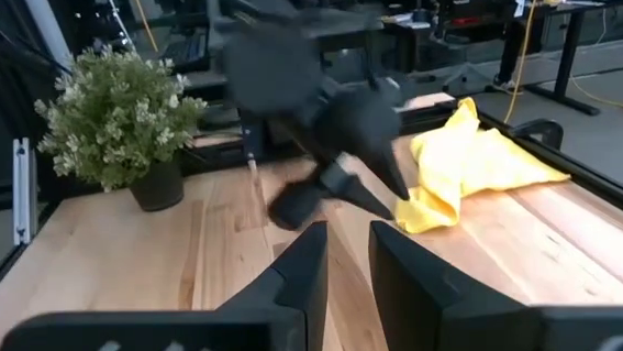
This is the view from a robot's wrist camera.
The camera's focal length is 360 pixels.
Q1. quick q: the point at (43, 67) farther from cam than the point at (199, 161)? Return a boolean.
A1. False

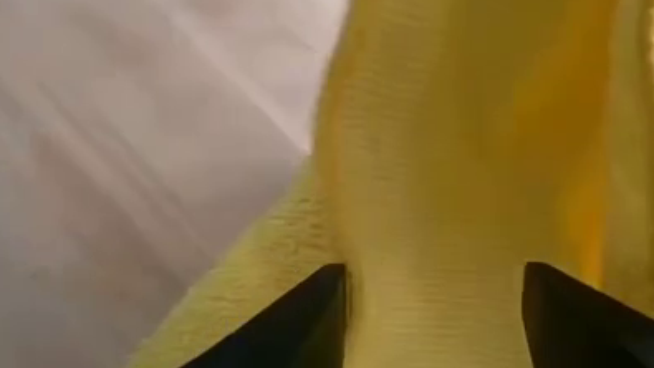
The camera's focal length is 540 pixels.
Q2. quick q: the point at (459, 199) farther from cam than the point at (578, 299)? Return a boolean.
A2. True

